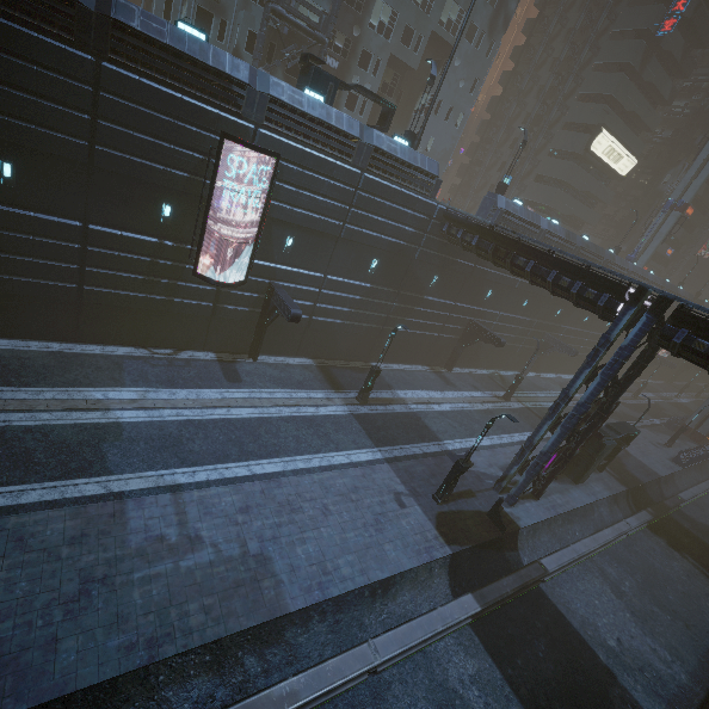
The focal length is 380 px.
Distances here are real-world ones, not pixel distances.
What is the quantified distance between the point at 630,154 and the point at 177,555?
61.5m

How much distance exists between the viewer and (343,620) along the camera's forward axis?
1251 centimetres

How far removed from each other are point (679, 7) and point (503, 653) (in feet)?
187

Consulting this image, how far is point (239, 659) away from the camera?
1047 cm

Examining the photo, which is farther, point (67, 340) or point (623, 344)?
point (67, 340)

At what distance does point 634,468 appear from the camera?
30.4m

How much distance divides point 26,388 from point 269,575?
12.0m

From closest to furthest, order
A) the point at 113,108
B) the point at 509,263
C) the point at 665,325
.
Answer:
the point at 113,108
the point at 665,325
the point at 509,263

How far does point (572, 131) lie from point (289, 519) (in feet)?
171

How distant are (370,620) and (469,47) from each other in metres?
43.1

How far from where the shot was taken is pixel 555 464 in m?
20.8

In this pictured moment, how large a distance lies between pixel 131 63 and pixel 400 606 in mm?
22382

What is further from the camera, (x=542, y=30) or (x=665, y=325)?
(x=542, y=30)

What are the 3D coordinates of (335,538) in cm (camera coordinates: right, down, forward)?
(-71, 689, 1427)

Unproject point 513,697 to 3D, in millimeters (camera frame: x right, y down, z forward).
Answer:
(5294, 11436, 12886)

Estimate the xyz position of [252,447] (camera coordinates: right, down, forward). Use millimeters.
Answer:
(-4509, 4074, 16726)

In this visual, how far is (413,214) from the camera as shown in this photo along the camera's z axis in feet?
77.3

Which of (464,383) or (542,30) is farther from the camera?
(542,30)

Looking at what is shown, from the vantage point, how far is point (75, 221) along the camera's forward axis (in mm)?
15681

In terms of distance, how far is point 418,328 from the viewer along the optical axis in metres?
29.6

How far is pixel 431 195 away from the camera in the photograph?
23836 millimetres

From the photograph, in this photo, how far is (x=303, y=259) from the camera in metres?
21.8

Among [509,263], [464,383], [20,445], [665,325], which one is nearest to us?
[20,445]
